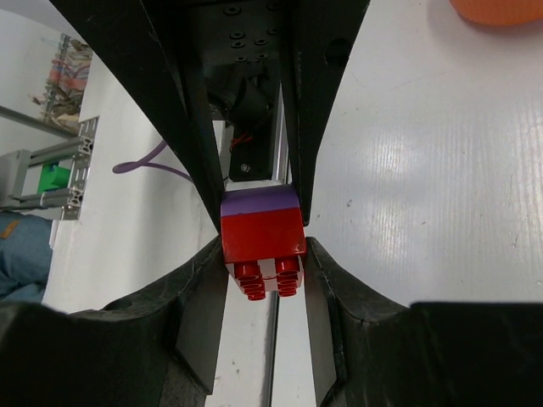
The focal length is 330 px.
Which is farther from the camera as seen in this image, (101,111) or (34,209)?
(34,209)

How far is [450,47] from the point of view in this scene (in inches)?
14.11

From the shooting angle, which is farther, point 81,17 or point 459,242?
point 459,242

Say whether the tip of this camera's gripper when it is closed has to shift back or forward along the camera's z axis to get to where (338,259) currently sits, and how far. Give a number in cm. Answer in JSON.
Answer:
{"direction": "forward", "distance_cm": 22.6}

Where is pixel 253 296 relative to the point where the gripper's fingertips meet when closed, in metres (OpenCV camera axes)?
(-0.006, 0.025, 0.005)

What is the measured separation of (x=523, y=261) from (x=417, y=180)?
0.388 ft

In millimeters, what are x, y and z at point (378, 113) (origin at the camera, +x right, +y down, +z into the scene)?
(117, -103, 387)

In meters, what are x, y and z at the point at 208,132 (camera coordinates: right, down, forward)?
(-0.027, -0.027, 0.129)

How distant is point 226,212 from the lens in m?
0.130

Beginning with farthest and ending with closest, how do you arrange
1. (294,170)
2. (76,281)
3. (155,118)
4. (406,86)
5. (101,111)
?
1. (101,111)
2. (76,281)
3. (406,86)
4. (294,170)
5. (155,118)

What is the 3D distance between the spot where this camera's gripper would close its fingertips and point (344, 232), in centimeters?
24.3

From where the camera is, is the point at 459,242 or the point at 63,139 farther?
the point at 63,139

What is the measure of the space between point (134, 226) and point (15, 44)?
1875 millimetres

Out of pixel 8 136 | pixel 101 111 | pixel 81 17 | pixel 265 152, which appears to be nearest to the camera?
pixel 81 17

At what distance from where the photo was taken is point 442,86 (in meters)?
0.354

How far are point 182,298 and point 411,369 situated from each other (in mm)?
58

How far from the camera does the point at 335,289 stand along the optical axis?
0.281 ft

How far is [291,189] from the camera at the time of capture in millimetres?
136

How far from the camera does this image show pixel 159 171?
1.964ft

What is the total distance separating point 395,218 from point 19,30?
2.315 metres

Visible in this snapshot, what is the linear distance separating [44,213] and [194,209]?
581mm

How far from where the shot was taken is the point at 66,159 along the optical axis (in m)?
0.790

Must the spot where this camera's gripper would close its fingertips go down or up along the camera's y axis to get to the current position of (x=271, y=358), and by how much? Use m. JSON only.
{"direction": "down", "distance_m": 0.167}

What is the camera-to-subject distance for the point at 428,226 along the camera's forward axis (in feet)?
1.085

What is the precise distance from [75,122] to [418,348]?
219.0 cm

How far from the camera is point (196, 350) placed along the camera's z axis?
3.46 inches

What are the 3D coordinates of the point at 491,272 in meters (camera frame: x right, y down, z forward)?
(0.190, 0.063, 0.294)
